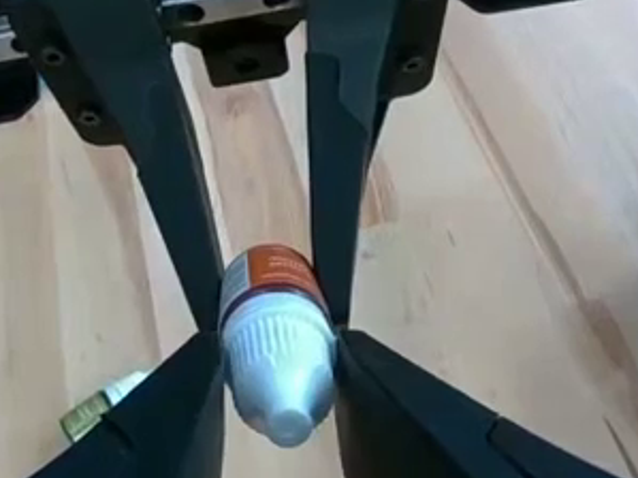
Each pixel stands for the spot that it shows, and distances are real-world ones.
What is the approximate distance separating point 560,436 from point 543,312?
0.055m

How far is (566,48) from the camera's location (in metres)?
0.403

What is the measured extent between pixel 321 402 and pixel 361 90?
0.209 ft

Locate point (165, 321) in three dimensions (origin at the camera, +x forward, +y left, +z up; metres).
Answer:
(0.327, 0.074, -0.039)

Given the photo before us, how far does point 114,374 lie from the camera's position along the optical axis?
1.030 ft

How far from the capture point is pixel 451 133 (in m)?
0.377

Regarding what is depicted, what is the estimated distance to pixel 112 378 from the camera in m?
0.313

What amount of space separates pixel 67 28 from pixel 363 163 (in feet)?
0.206

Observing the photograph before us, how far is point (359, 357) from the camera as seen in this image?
95 mm

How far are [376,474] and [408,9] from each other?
99mm

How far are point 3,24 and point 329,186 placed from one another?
3.41 inches

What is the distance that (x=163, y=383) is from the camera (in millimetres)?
83

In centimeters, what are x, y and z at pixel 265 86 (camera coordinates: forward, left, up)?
(40.3, 3.2, 8.8)

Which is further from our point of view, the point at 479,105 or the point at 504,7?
the point at 479,105

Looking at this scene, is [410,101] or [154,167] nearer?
[154,167]

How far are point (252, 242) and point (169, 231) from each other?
0.219 metres

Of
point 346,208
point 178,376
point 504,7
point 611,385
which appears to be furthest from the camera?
point 611,385

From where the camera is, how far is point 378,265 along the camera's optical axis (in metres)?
0.337

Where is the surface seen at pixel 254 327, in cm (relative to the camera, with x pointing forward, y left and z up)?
(10.0, 0.9, -1.3)

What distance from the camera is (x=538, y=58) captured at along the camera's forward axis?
399 mm

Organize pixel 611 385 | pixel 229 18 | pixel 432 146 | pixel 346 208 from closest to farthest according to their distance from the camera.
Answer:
pixel 346 208 < pixel 229 18 < pixel 611 385 < pixel 432 146

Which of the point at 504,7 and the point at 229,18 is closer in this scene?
the point at 229,18

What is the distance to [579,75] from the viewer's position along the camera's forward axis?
1.285 feet
